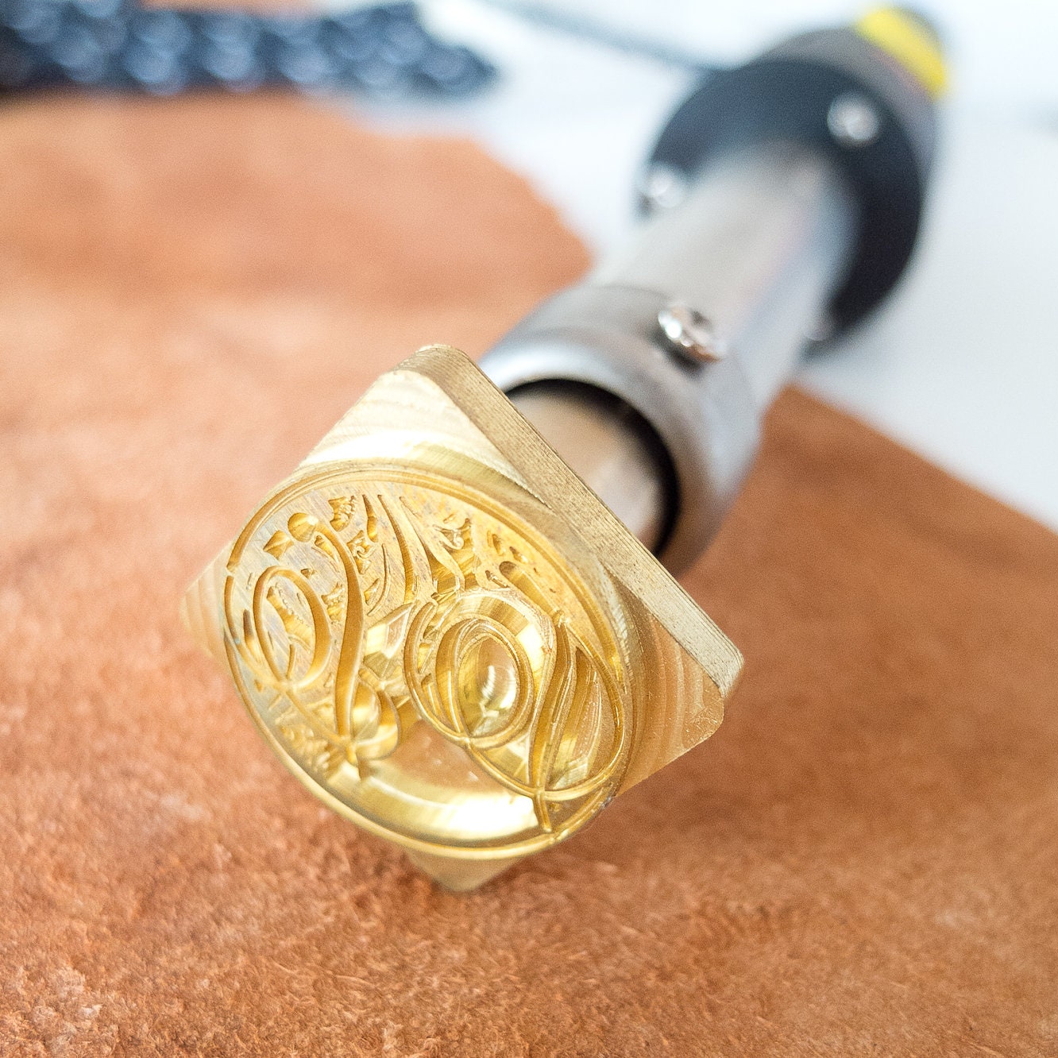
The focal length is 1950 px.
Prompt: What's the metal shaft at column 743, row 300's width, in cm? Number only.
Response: 3.0

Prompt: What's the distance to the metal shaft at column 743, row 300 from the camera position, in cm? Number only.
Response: 27.3

